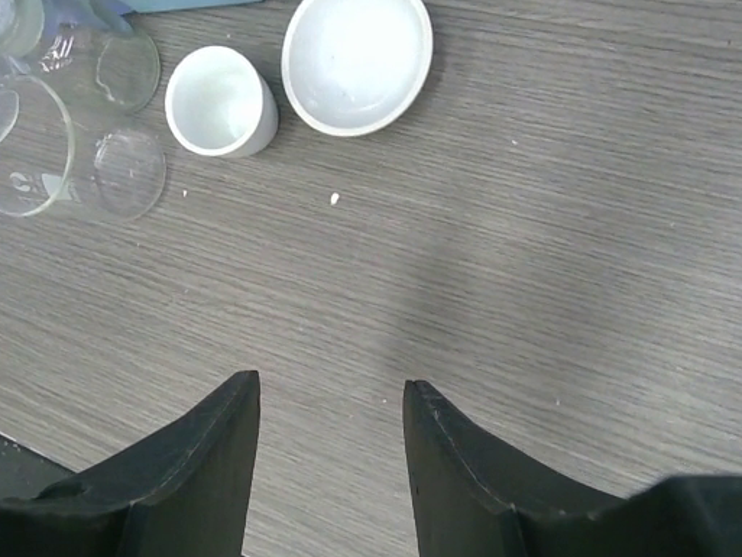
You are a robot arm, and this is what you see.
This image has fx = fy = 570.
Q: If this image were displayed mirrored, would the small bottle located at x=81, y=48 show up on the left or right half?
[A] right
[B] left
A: A
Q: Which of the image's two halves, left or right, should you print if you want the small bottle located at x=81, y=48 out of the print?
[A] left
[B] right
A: B
